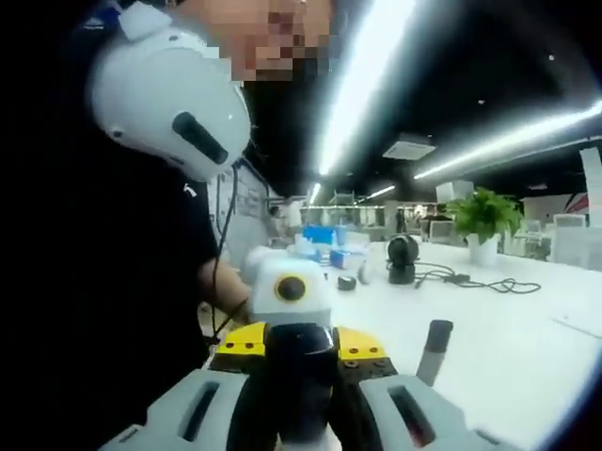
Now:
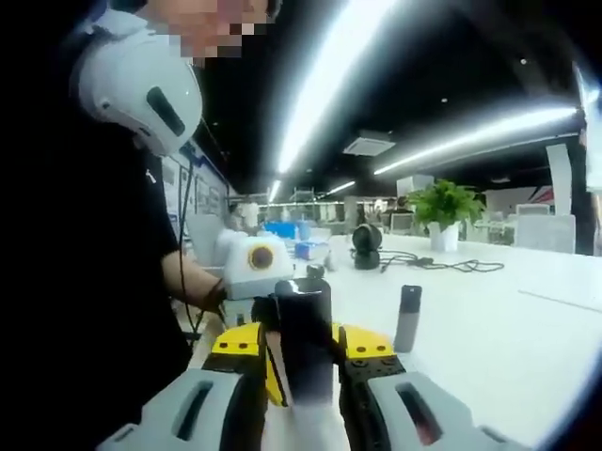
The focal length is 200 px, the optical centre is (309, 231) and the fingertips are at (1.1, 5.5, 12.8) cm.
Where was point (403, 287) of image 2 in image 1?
[432, 321]
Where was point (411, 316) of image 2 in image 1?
[437, 355]
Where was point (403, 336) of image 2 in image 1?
[426, 372]
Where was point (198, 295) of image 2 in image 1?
[226, 303]
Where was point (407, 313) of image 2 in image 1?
[433, 352]
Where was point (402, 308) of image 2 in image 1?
[428, 346]
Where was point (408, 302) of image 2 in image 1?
[436, 339]
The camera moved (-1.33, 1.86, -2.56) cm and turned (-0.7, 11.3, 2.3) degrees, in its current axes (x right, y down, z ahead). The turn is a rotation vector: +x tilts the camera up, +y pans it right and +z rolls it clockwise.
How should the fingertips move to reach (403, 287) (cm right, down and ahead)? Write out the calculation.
Same point in image 1: (432, 321)
Lens distortion: too large to triangulate
Depth by eye: about 19.1 cm
Right of the camera: about 10.0 cm
Down from the camera: about 5.9 cm
Offset = (right, down, depth) - fingertips = (10.0, 5.9, 19.1) - (1.1, 5.5, 12.8) = (8.9, 0.4, 6.3) cm
If I closed now, would that point be between the fingertips? no
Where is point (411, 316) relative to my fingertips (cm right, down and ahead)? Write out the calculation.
Same point in image 1: (437, 355)
Lens distortion: too large to triangulate
Depth by eye: about 18.0 cm
Right of the camera: about 10.9 cm
Down from the camera: about 9.0 cm
Offset = (right, down, depth) - fingertips = (10.9, 9.0, 18.0) - (1.1, 5.5, 12.8) = (9.8, 3.5, 5.2) cm
If I closed now, would that point be between the fingertips? no
